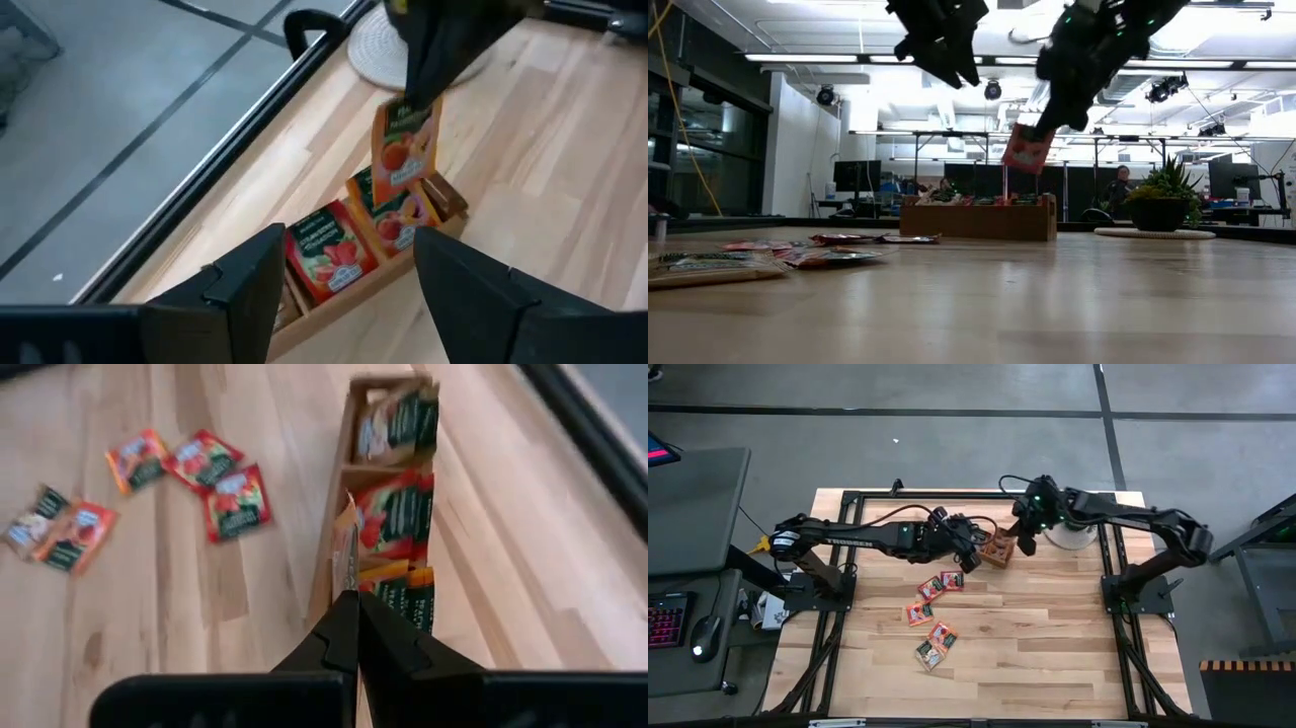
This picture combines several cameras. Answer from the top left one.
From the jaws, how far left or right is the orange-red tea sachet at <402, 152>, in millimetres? right by 44 millimetres
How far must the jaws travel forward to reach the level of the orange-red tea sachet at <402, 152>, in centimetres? about 13.5 centimetres
